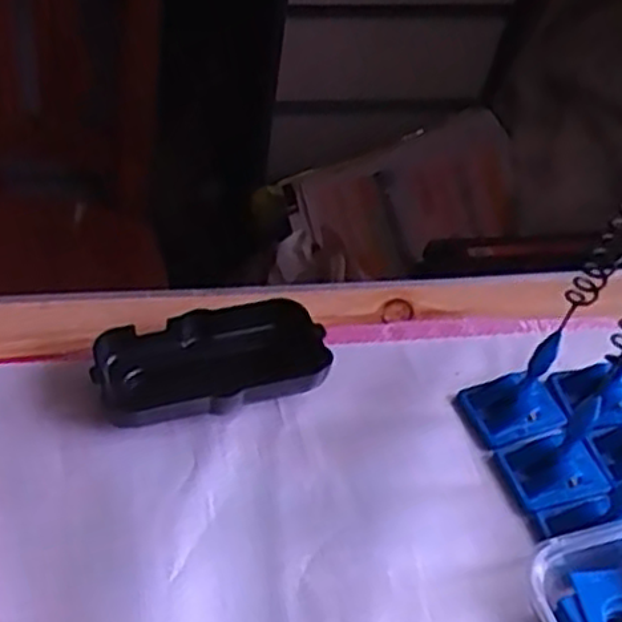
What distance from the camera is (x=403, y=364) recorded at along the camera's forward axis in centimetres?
44.3

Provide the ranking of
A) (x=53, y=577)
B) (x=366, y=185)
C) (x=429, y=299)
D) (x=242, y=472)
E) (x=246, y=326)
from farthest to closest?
(x=366, y=185)
(x=429, y=299)
(x=246, y=326)
(x=242, y=472)
(x=53, y=577)

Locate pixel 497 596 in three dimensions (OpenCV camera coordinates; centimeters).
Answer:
(7.8, 12.1, 36.3)

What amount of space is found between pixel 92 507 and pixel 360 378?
152 millimetres

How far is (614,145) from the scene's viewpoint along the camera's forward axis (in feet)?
4.010

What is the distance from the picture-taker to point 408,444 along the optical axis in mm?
411

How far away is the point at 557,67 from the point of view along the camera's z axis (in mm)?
1209

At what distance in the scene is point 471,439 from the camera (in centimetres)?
41.9

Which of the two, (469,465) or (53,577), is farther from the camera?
(469,465)

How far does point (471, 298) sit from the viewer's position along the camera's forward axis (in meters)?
0.485

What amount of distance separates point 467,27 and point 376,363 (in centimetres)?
85.7

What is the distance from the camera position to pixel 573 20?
3.929ft

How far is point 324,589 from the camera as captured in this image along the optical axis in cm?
35.0

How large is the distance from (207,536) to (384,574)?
0.077 metres

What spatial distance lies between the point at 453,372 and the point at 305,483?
0.104 m

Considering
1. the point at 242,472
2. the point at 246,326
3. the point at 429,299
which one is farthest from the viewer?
the point at 429,299

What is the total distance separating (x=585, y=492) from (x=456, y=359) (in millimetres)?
93

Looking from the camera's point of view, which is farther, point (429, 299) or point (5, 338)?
point (429, 299)

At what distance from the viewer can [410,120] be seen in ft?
4.174

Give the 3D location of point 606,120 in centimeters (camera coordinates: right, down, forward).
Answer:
(39.3, -25.4, 121.3)

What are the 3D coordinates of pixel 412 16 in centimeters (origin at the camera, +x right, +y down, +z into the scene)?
(12.8, -38.0, 114.7)

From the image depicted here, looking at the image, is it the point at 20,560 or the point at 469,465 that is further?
the point at 469,465

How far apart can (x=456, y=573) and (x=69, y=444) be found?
0.180 m
